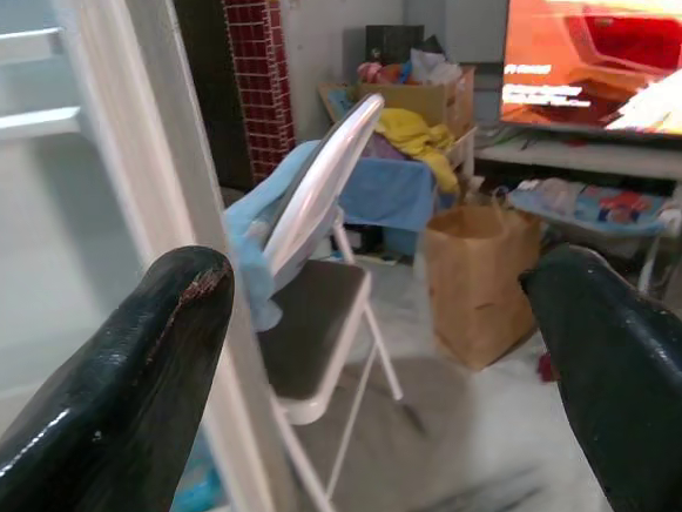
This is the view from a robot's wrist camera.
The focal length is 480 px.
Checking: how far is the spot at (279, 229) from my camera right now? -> Close to 51.2 centimeters.
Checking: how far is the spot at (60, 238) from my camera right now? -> Close to 40.6 centimeters.
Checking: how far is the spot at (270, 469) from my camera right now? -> Close to 57.9 centimeters.
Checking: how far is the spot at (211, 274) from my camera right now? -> Close to 8.7 centimeters.
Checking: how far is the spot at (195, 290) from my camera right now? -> Close to 8.0 centimeters.
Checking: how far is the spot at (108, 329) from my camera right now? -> Close to 6.7 centimeters.
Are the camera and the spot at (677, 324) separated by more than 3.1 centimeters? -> Yes
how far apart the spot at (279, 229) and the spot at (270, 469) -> About 29.9 centimeters.
